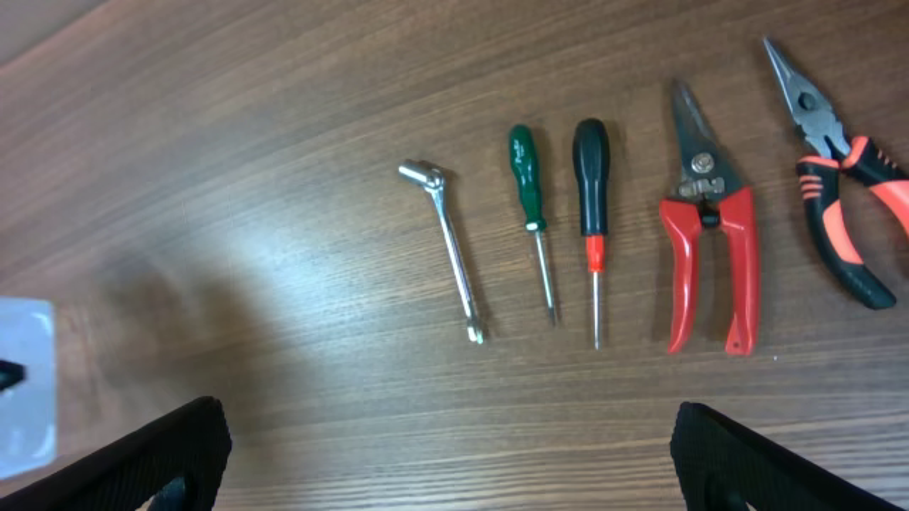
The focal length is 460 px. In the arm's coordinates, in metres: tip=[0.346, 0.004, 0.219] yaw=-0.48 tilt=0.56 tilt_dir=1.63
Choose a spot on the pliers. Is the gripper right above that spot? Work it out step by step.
Pliers: at (708, 203)
Where the gripper would land: (555, 321)
Gap right in the picture ≈ 0.091 m
Gap up in the picture ≈ 0.076 m
Picture right, in the arm's axes = (cos(yaw), sin(yaw)) = (cos(-0.48), sin(-0.48)) = (0.887, -0.462)
Picture up, in the arm's axes = (-sin(yaw), cos(yaw)) = (0.462, 0.887)
Move = gap right × picture right + gap up × picture up = 0.091 × (0.887, -0.462) + 0.076 × (0.462, 0.887) = (0.116, 0.025) m
Goal = tip + move = (0.346, 0.004) + (0.116, 0.025) = (0.462, 0.029) m
Length of the move = √(0.116² + 0.025²) = 0.119 m
Lined up (within 0.02 m)? 0.119 ≥ 0.02, so no
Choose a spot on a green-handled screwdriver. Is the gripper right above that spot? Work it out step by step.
Green-handled screwdriver: at (526, 162)
Where the gripper would land: (555, 321)
Gap right in the picture ≈ -0.017 m
Gap up in the picture ≈ 0.107 m
Picture right, in the arm's axes = (cos(yaw), sin(yaw)) = (cos(-0.48), sin(-0.48)) = (0.887, -0.462)
Picture up, in the arm's axes = (-sin(yaw), cos(yaw)) = (0.462, 0.887)
Move = gap right × picture right + gap up × picture up = -0.017 × (0.887, -0.462) + 0.107 × (0.462, 0.887) = (0.034, 0.103) m
Goal = tip + move = (0.346, 0.004) + (0.034, 0.103) = (0.380, 0.107) m
Length of the move = √(0.034² + 0.103²) = 0.108 m
Lined up (within 0.02 m)? 0.108 ≥ 0.02, so no
